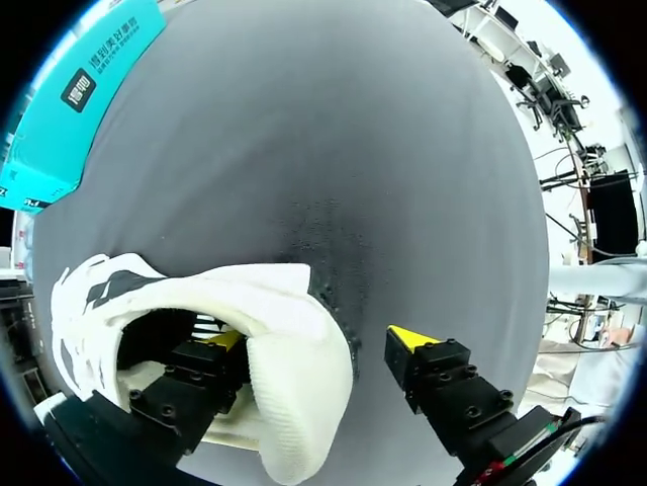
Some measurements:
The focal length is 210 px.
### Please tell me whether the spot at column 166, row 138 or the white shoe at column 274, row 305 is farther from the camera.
The spot at column 166, row 138.

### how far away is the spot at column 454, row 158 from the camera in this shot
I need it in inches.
6.8 in.

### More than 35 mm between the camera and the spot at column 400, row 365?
Yes.

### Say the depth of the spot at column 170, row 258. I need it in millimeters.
142 mm.

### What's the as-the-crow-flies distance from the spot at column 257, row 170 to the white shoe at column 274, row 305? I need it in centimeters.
11.6 cm.

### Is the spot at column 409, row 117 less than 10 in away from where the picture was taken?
Yes.

